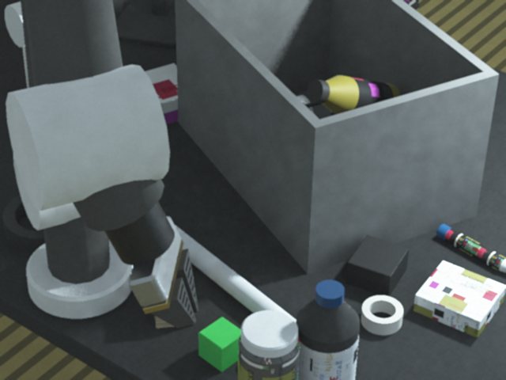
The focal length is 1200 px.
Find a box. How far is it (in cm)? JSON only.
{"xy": [377, 266], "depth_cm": 145.6}
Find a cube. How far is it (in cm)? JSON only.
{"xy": [220, 343], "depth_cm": 134.3}
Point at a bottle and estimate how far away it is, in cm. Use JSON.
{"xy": [349, 93], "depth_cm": 157.4}
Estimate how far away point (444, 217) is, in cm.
156.6
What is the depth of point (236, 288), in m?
1.44
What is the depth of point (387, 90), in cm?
162.2
